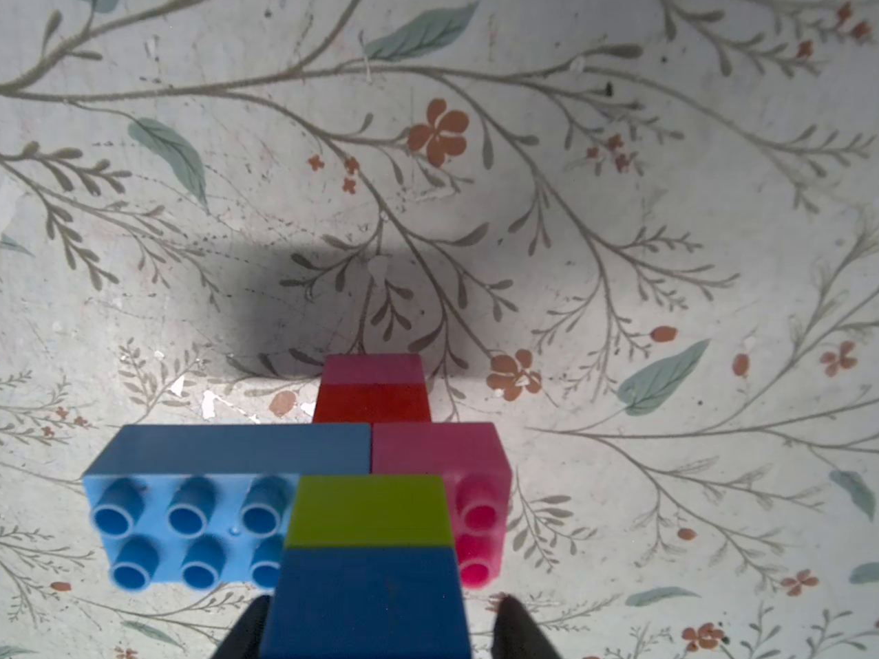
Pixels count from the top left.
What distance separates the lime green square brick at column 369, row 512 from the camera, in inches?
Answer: The lime green square brick at column 369, row 512 sits about 3.6 in away.
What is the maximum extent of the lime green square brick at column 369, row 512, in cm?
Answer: About 3.1 cm, I think.
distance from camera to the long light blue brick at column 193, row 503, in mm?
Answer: That's 100 mm.
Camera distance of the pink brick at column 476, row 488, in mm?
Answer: It's about 102 mm away.
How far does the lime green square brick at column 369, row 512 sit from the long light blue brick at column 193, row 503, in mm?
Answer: Just about 40 mm.
